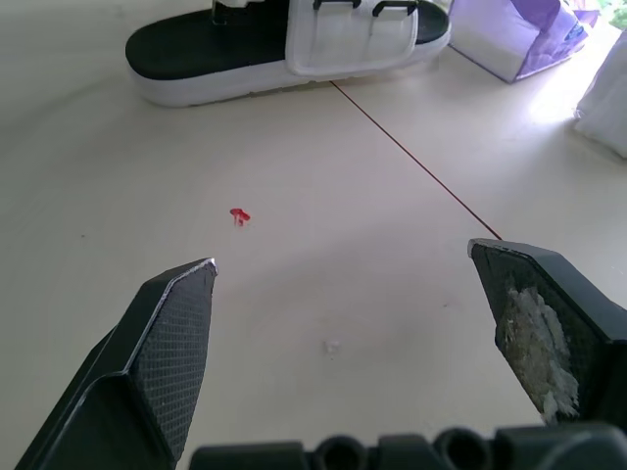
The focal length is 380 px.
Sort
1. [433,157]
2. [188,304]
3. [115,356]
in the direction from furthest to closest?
[433,157] → [188,304] → [115,356]

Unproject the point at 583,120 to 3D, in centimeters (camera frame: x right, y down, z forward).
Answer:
(22.3, -10.0, 30.9)

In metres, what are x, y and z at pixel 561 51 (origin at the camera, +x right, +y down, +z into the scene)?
(0.240, -0.184, 0.360)

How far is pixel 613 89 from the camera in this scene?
0.919 ft

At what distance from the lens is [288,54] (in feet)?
0.896

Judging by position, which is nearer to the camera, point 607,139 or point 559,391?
point 559,391

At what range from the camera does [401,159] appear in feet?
0.890

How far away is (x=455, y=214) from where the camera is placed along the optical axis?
0.800 feet

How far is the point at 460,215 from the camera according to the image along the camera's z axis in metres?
0.244

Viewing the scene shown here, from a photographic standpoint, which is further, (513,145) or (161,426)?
(513,145)

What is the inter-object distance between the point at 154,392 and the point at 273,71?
26.7 cm

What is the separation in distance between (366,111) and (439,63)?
0.398 feet

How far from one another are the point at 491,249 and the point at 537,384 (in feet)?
0.105

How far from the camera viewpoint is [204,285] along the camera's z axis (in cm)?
9.7

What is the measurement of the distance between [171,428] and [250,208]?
168 mm

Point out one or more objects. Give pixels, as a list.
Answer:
- black footbed (257, 43)

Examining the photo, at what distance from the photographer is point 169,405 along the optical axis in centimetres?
7.0

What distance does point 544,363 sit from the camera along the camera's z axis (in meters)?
0.071
